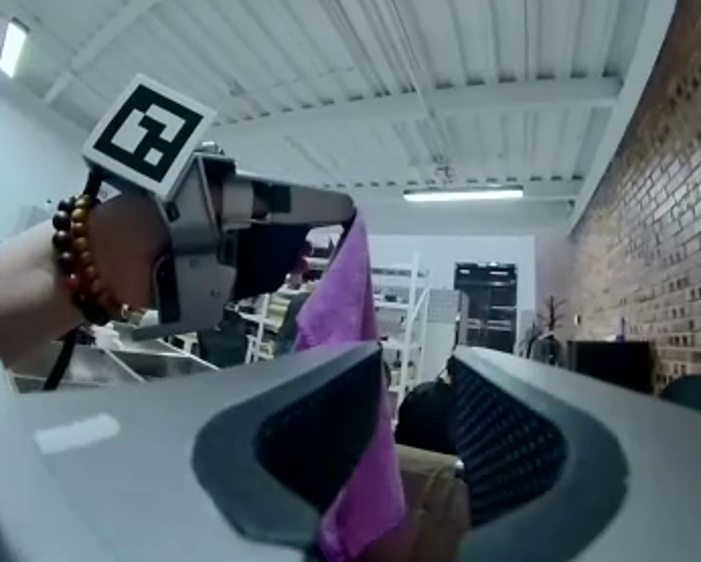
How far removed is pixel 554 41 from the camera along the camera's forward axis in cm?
155.9

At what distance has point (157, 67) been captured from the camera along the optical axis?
99.03 inches

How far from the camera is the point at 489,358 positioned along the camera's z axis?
0.096 meters

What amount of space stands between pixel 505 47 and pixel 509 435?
2767mm

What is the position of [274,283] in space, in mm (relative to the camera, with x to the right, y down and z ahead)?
(-54, 2, 228)

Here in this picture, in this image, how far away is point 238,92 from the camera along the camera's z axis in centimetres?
281.4

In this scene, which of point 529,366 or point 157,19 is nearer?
point 529,366

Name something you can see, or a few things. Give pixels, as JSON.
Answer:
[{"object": "beaded bracelet", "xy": [82, 258]}, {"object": "cloth", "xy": [345, 291]}]

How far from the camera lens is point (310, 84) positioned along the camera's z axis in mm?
2574

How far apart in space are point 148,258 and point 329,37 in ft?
8.609

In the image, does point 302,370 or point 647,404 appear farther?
point 302,370

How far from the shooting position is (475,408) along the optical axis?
0.094 meters

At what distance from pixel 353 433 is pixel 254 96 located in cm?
351.3

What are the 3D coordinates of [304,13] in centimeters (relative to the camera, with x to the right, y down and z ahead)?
(-46.1, -195.1, 176.4)

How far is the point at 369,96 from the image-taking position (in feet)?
8.653

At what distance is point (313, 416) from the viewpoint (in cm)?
8.5

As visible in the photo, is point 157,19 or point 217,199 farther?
point 157,19

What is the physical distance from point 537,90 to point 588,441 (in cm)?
305.3
